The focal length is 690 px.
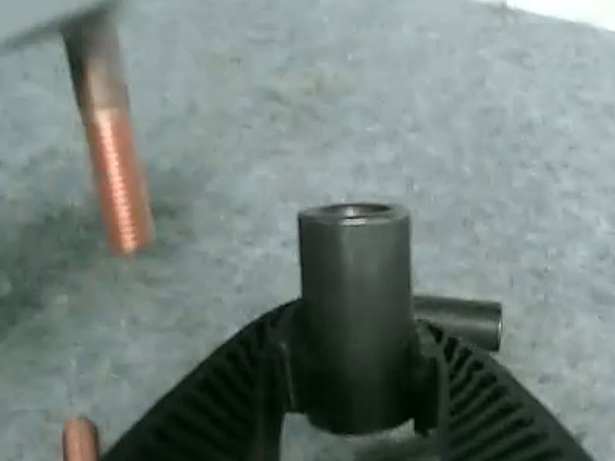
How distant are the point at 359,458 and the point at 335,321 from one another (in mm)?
105

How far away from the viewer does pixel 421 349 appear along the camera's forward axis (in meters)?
0.116

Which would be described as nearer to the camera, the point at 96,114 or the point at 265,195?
the point at 96,114

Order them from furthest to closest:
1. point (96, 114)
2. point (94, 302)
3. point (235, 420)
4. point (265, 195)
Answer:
point (265, 195), point (94, 302), point (96, 114), point (235, 420)

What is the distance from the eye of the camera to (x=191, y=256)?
29.2 centimetres

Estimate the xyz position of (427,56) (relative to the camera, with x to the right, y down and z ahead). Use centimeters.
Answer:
(7.1, -10.4, 40.6)

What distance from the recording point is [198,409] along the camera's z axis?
0.100 m

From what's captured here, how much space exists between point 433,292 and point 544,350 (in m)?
0.047

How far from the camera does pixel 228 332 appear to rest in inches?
10.23

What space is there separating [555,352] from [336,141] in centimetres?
15.8

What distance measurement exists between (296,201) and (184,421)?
0.721 ft

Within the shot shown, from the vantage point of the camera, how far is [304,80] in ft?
1.293

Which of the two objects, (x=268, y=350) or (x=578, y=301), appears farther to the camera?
(x=578, y=301)

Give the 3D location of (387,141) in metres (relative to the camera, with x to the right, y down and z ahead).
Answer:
(0.040, -0.045, 0.342)

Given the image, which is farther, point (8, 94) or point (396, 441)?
point (8, 94)

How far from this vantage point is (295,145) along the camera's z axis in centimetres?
34.5

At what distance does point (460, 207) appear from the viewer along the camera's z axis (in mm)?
299

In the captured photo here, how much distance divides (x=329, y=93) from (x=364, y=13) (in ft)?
0.344

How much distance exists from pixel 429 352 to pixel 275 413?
0.027 m

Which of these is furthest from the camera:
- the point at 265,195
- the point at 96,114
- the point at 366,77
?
the point at 366,77

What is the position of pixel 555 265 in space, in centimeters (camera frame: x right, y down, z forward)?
(9.8, 1.4, 26.6)

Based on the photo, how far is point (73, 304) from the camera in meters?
0.279

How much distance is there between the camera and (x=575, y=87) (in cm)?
36.7
